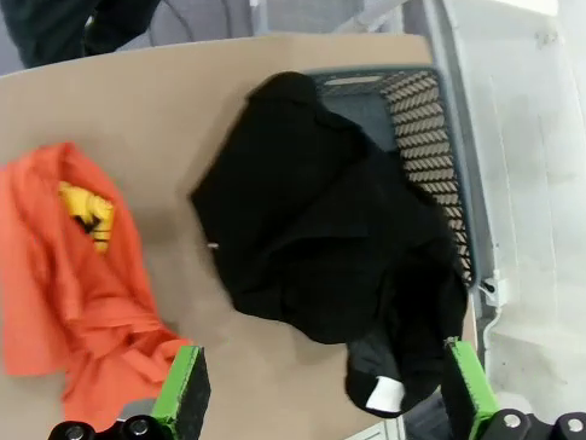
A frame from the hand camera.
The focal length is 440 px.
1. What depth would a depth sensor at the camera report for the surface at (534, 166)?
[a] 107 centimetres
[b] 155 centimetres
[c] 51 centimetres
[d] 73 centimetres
[b] 155 centimetres
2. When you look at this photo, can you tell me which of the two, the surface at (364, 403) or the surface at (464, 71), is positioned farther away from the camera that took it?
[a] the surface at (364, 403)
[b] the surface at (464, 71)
[b] the surface at (464, 71)
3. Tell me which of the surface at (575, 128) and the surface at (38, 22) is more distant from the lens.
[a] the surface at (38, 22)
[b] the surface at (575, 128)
[b] the surface at (575, 128)
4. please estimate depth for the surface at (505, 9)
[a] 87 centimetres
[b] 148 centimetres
[b] 148 centimetres
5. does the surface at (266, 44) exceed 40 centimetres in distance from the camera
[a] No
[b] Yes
[b] Yes
